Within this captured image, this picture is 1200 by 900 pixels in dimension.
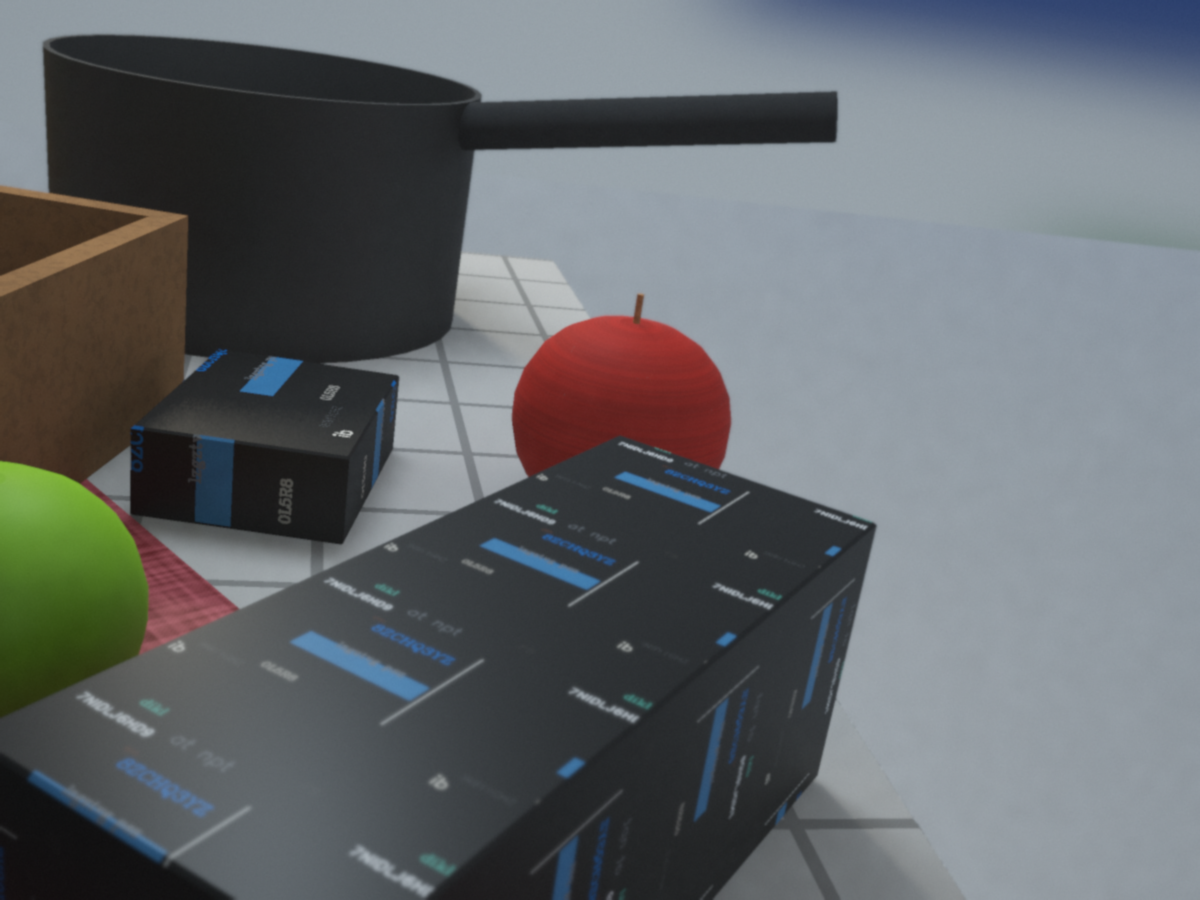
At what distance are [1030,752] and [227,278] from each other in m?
1.284

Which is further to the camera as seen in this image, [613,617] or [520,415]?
[520,415]

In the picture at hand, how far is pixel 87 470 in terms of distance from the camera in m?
0.433

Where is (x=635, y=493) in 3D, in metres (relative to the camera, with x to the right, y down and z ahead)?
(0.008, 0.010, 0.300)

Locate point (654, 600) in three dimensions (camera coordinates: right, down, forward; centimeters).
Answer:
(1.1, 2.9, 25.1)

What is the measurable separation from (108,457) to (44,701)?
0.271 metres

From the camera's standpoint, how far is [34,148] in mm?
4066

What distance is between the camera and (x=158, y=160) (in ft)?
1.754

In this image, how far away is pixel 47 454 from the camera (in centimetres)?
40.3

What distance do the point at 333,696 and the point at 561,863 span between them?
0.145 ft

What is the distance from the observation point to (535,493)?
29.2 centimetres

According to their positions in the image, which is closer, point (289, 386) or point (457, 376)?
point (289, 386)

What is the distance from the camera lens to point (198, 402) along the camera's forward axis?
0.429m

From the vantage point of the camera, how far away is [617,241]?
3.988 meters

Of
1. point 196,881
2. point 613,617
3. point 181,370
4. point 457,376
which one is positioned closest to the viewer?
point 196,881

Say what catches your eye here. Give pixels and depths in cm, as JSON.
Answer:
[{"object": "box", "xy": [265, 446], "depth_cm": 40.4}]

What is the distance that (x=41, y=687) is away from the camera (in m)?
0.267

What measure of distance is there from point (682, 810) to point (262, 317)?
0.377 meters
